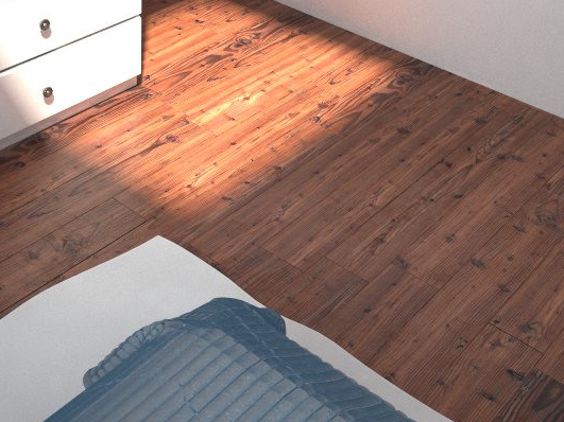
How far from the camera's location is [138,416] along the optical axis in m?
1.56

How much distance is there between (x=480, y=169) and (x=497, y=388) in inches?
31.2

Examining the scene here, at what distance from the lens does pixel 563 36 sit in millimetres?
2802

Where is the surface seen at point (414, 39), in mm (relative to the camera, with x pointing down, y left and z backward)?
(-581, -459, -3156)

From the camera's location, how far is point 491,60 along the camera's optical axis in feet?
9.86

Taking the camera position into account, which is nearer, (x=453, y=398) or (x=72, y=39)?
(x=453, y=398)

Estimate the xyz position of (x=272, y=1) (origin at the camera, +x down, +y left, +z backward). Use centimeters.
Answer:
(-79, 3, -348)

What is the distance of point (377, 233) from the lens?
2430 mm

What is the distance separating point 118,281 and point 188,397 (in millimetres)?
668

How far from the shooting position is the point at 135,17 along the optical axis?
2.74m

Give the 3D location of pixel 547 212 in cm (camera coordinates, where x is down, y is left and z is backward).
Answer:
(0, -71, -255)

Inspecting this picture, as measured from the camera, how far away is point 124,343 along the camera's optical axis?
1.83m

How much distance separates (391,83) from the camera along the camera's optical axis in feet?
9.98

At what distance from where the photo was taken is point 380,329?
217cm

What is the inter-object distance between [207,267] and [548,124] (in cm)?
125

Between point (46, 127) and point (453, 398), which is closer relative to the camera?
point (453, 398)

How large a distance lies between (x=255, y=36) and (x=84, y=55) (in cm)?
79

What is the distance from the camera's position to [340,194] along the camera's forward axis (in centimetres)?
255

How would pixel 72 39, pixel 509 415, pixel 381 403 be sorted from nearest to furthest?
pixel 381 403, pixel 509 415, pixel 72 39

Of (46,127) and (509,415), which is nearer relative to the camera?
(509,415)

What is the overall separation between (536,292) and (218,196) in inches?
32.5

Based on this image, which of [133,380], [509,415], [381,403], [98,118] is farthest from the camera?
[98,118]

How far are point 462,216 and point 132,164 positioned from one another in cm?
90
